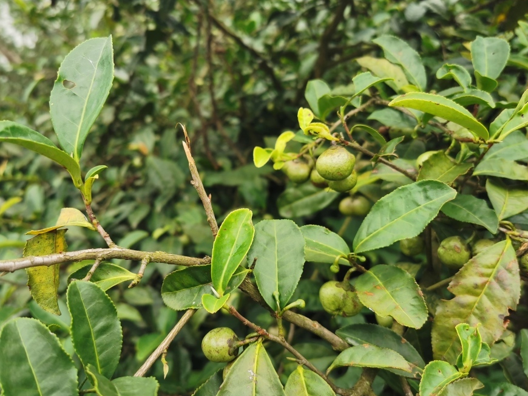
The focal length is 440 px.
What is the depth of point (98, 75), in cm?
21.0
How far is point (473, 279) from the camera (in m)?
0.211
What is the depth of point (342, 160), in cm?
21.7
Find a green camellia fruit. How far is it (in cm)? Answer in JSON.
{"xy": [339, 299], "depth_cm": 21.7}
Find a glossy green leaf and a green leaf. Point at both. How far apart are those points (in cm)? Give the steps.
Glossy green leaf: pixel (81, 92), depth ≈ 21.0 cm
Green leaf: pixel (477, 299), depth ≈ 21.0 cm
Gap across the image ≈ 21.2 cm
Depth gap = 21.0 - 21.0 = 0.0 cm
Total distance = sqrt(gap across the image^2 + depth gap^2) = sqrt(21.2^2 + 0.0^2) = 21.2 cm
